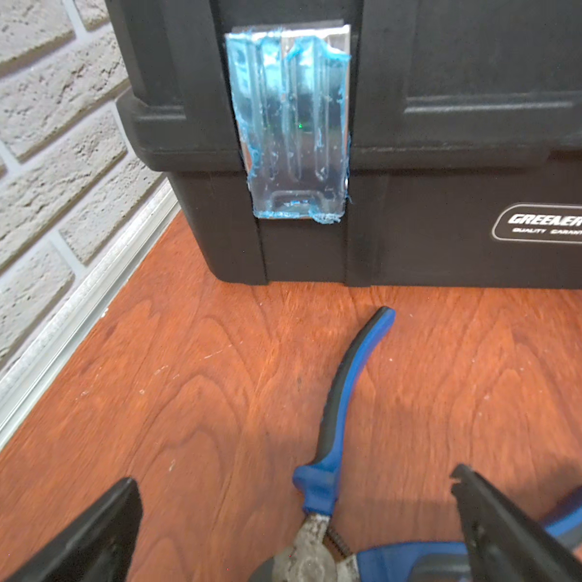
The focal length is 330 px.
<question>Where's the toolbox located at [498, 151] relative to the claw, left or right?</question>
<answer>The toolbox located at [498, 151] lies to the gripper's right.</answer>
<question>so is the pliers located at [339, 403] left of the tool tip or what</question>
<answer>No.</answer>
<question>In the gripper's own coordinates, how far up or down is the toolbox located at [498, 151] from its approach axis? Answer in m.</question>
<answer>For the arm to point straight at the toolbox located at [498, 151], its up/down shift in the gripper frame is 0.078 m up.</answer>
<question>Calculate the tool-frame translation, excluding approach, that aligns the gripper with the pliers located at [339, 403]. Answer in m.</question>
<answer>The sideways and vertical offset from the gripper's axis to the pliers located at [339, 403] is 0.018 m right and 0.031 m down.</answer>
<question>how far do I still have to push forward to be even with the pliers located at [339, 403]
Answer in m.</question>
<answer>Moving straight along its axis, the tool tip reaches the level of the pliers located at [339, 403] after 0.061 m.</answer>
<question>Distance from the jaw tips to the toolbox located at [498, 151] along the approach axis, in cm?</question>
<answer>The approach depth from the fingertips to the toolbox located at [498, 151] is about 7.9 cm.</answer>
